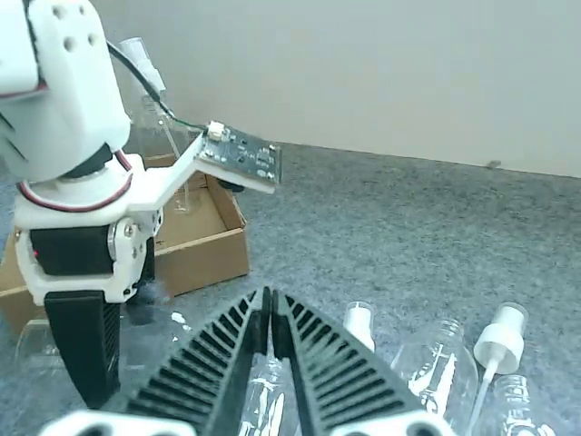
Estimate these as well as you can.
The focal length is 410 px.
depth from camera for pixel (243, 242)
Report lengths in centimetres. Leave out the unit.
28.2
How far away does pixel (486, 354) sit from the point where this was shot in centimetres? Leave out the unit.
22.8
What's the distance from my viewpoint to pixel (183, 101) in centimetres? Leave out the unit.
52.0
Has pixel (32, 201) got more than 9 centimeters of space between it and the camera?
Yes
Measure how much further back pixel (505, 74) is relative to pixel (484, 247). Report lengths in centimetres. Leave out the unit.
5.5
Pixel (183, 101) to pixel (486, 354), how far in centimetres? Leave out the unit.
44.6
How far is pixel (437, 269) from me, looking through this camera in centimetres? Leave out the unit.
29.9
